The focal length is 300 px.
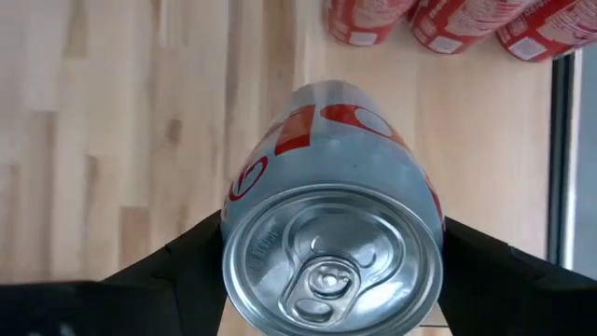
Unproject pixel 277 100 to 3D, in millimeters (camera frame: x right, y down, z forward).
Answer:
(-33, -86, 385)

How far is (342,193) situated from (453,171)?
0.649 ft

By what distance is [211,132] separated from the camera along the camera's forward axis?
388 millimetres

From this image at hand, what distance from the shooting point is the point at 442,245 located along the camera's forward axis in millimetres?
79

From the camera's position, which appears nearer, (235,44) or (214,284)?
(214,284)

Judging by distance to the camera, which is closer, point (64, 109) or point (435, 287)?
point (435, 287)

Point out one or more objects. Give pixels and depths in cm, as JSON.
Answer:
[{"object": "tilted silver can", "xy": [331, 244], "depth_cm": 7.5}]

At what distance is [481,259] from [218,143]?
0.355 meters

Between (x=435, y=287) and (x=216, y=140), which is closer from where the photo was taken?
(x=435, y=287)

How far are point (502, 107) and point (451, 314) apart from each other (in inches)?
8.25

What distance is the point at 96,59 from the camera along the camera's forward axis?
0.388 metres

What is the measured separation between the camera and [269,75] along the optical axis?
38.6cm

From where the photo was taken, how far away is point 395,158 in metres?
0.083

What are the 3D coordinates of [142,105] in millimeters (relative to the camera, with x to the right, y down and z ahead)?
(-209, -80, 388)

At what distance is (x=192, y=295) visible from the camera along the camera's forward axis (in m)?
0.069

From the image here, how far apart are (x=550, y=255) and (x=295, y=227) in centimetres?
42.3

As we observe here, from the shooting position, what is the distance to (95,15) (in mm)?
387

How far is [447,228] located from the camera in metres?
0.087
